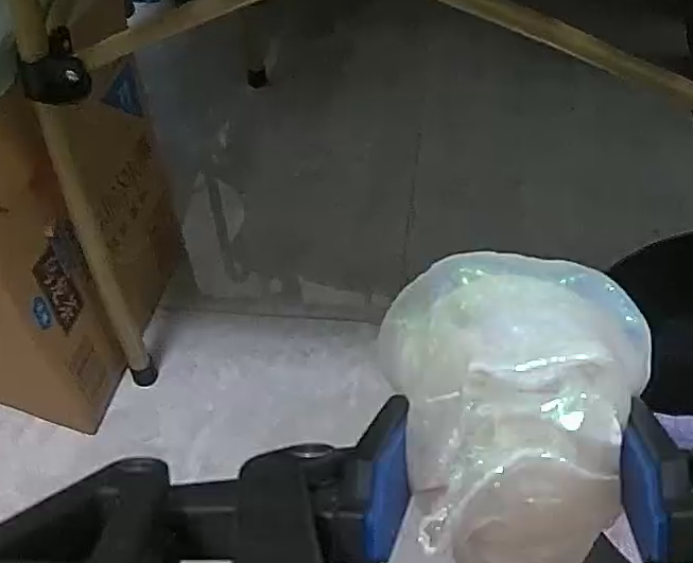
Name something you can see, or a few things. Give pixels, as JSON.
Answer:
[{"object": "crumpled clear plastic bag", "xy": [514, 403]}]

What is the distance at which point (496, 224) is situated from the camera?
760 millimetres

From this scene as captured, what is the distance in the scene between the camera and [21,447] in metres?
0.632

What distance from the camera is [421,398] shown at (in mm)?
136

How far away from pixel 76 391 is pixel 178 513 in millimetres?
543

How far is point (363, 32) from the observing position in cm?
99.2

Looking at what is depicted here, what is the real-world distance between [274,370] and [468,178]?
292mm

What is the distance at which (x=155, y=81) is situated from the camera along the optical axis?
37.77 inches

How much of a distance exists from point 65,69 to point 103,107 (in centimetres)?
13.6

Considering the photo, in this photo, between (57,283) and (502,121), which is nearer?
(57,283)

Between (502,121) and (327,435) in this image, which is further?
(502,121)

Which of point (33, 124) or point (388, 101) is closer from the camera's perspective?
point (33, 124)

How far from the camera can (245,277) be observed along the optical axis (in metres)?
0.739

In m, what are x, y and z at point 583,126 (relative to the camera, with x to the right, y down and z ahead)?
(0.262, -0.174, 0.847)

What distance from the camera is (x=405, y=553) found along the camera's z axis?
1.803ft

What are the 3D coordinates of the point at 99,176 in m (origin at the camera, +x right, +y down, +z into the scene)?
(-0.191, -0.076, 0.582)

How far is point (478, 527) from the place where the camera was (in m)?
0.124

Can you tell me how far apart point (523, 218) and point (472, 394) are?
2.141ft
